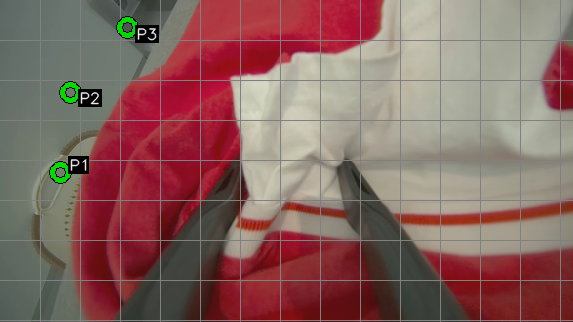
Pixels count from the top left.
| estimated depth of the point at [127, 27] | 47.8 cm |
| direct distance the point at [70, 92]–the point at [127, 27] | 18.9 cm |
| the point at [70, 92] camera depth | 41.0 cm |
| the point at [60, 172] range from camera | 42.2 cm |
